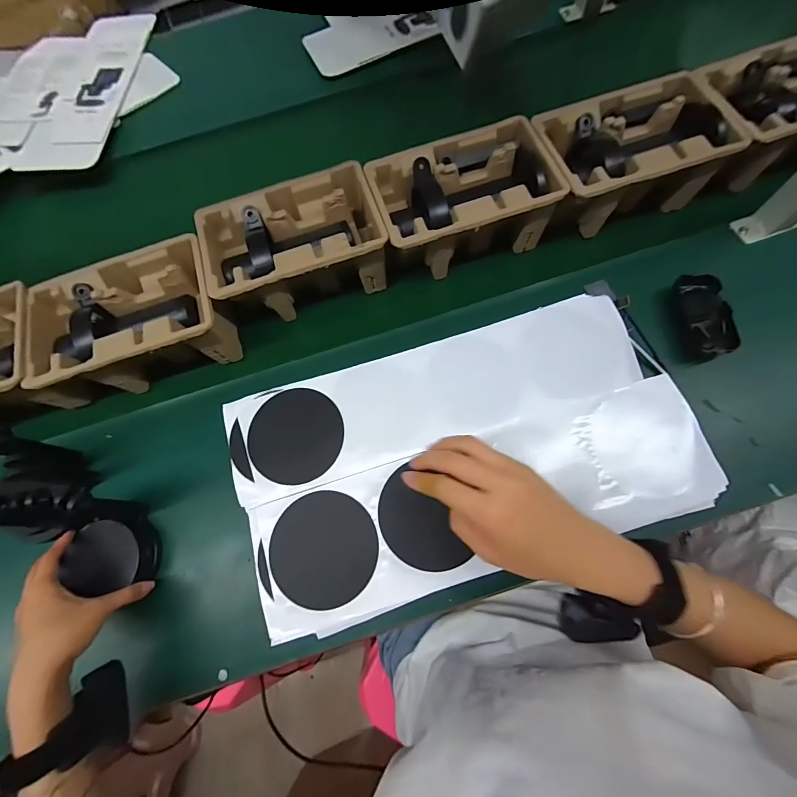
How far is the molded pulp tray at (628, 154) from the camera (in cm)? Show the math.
Opposite edges: (565, 175), (742, 120)
True size ~ 24.8 cm
Size in the image = sqrt((742 - 565)**2 + (175 - 120)**2) = 185 px
Focal length ~ 380 px
Distance = focal length * true size / size in the image = 380 * 24.8 / 185 = 50.9 cm
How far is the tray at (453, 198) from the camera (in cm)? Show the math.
Opposite edges: (385, 227), (560, 169)
True size ~ 24.8 cm
Size in the image = sqrt((560 - 385)**2 + (227 - 169)**2) = 184 px
Distance = focal length * true size / size in the image = 380 * 24.8 / 184 = 51.2 cm
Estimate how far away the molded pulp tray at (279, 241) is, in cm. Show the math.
Opposite edges: (205, 278), (383, 220)
True size ~ 25.3 cm
Size in the image = sqrt((383 - 205)**2 + (278 - 220)**2) = 187 px
Distance = focal length * true size / size in the image = 380 * 25.3 / 187 = 51.4 cm
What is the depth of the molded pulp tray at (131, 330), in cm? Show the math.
Opposite edges: (20, 386), (226, 317)
True size ~ 28.4 cm
Size in the image = sqrt((226 - 20)**2 + (386 - 317)**2) = 217 px
Distance = focal length * true size / size in the image = 380 * 28.4 / 217 = 49.7 cm
